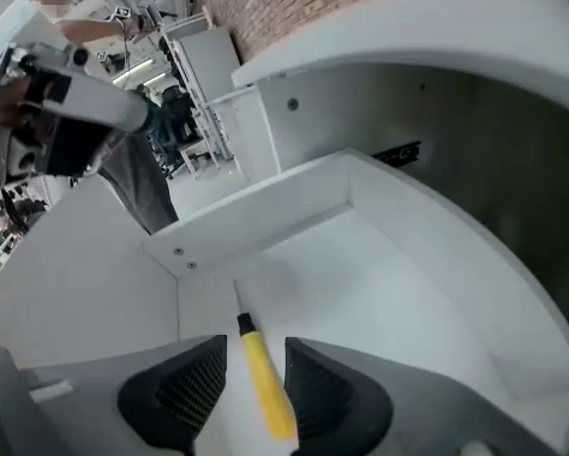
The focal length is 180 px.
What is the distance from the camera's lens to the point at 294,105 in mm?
209

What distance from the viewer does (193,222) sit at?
201 mm

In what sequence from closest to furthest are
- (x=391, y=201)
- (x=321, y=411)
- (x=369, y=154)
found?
1. (x=321, y=411)
2. (x=391, y=201)
3. (x=369, y=154)

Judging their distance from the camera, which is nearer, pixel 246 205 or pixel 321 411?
pixel 321 411

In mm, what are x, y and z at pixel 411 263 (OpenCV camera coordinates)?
(142, 36, 183)

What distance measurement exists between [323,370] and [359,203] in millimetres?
224

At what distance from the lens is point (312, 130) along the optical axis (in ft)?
0.772

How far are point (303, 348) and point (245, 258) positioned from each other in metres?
0.164

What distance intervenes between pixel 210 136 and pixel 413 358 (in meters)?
2.410

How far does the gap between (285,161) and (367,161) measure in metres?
0.105

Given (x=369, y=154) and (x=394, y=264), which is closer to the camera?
(x=394, y=264)

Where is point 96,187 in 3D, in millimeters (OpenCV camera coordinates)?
(-203, -52, 138)

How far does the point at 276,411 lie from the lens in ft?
0.348

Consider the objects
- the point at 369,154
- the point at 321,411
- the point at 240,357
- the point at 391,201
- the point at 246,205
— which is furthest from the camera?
the point at 369,154

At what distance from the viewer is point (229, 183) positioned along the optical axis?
67.73 inches

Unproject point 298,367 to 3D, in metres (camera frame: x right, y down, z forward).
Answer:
(0.010, 0.075, 0.082)

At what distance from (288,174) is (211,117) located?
213.0 cm

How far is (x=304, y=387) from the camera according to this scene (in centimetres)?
7.5

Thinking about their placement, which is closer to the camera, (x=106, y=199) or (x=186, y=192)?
(x=106, y=199)

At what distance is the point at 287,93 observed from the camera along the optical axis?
19.8 centimetres

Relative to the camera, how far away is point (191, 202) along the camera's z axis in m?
1.636

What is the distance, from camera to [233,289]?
0.668 feet

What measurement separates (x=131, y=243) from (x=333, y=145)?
0.976 feet
